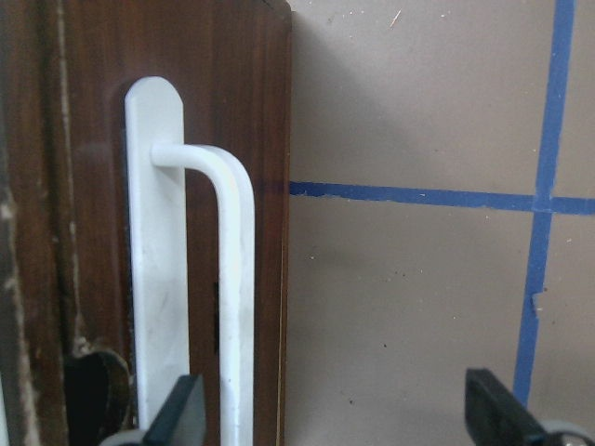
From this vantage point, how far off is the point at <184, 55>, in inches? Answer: approx. 6.3 inches
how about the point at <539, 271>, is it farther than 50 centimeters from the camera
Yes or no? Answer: no
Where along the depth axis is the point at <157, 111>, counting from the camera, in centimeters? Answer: approx. 13.8 centimeters
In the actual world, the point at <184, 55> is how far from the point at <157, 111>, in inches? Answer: approx. 1.4 inches
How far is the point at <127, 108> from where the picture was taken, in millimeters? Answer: approx. 129 millimeters
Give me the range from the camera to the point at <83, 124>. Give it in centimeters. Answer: approx. 11.6 centimeters
